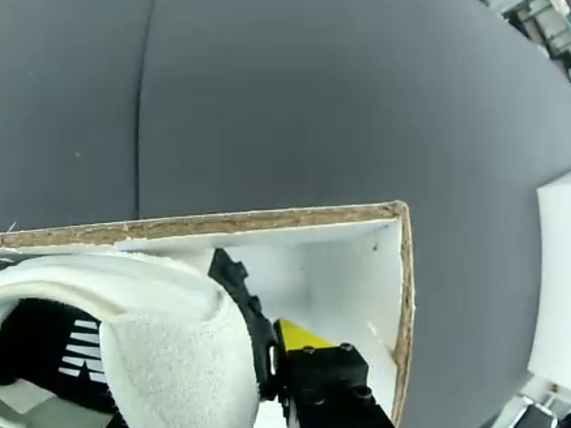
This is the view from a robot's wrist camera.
From the look of it, the spot at [459, 264] is twenty-two centimetres from the camera.
From the viewpoint of this photo, the spot at [17, 221] is thirteen centimetres away.
From the look of it, the spot at [348, 85] is twenty centimetres from the camera.
Seen from the camera, the spot at [451, 349] lies at a depth of twenty-two centimetres.
